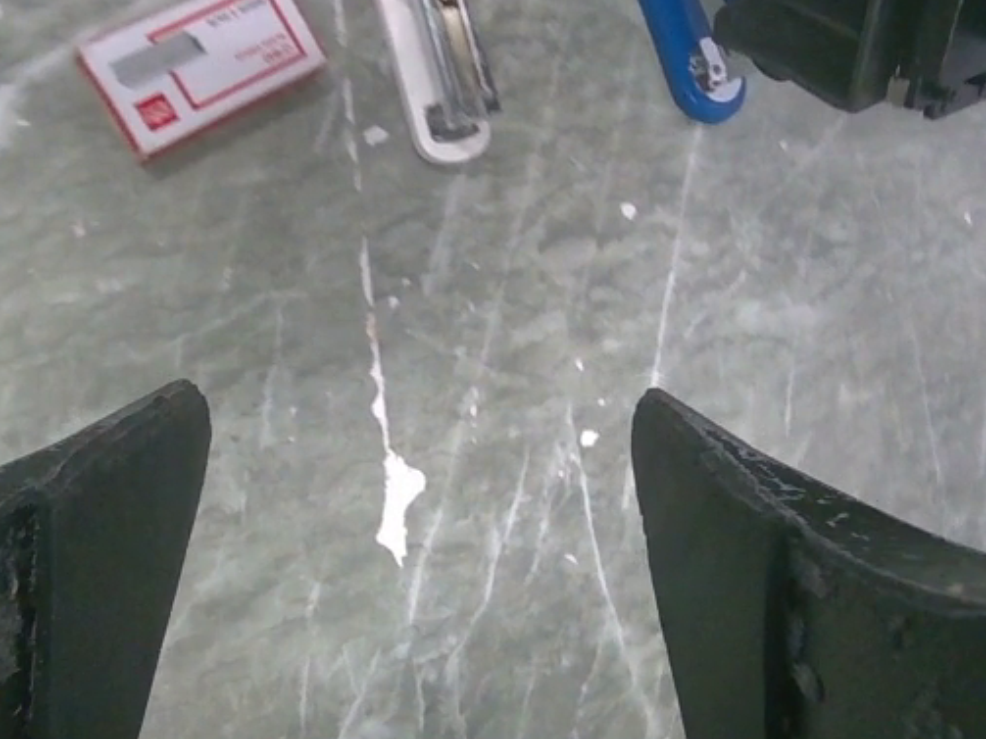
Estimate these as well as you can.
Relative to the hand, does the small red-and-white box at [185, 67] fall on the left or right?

Left

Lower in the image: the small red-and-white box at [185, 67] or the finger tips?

The finger tips

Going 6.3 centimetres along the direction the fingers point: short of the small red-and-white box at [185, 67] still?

Yes

